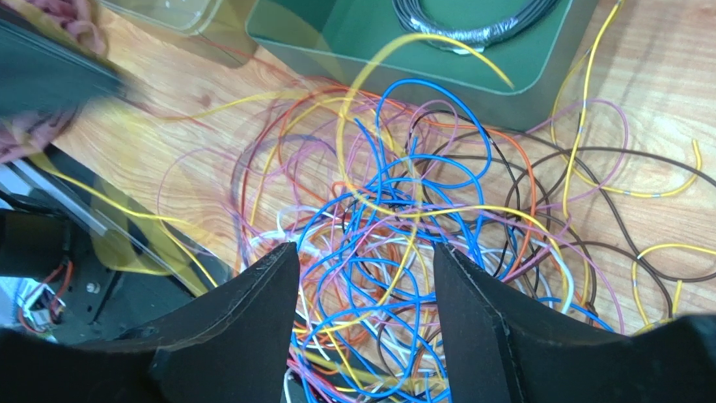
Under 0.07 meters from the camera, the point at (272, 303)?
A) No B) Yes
A) No
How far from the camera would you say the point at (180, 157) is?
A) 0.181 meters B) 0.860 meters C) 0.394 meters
C) 0.394 meters
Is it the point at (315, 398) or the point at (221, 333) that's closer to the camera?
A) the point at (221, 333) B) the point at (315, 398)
A) the point at (221, 333)
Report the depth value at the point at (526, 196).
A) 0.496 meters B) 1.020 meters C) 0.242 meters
C) 0.242 meters
